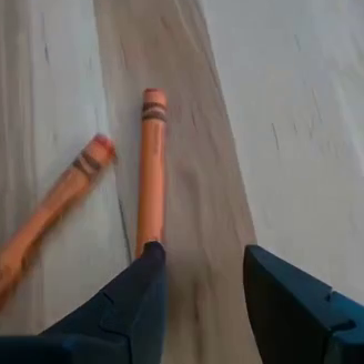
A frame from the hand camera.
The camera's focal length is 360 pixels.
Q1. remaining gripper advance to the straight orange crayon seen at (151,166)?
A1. 2.4cm in the pointing direction.

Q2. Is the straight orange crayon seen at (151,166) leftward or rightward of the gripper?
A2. Left, that's it.

